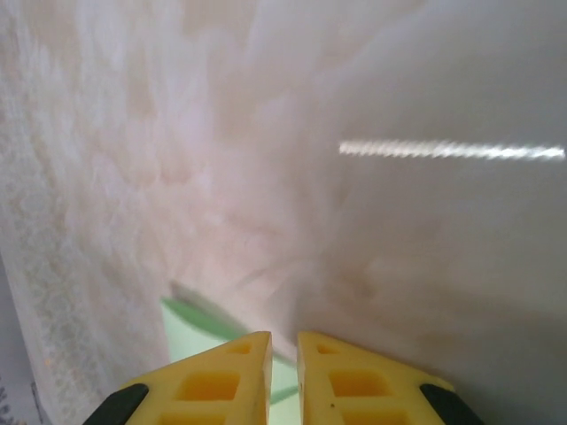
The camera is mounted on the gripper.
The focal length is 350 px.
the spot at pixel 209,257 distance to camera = 0.116 m
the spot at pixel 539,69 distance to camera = 0.049 m
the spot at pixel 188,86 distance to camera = 0.104 m
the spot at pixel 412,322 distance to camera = 0.071 m
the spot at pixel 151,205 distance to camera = 0.137 m
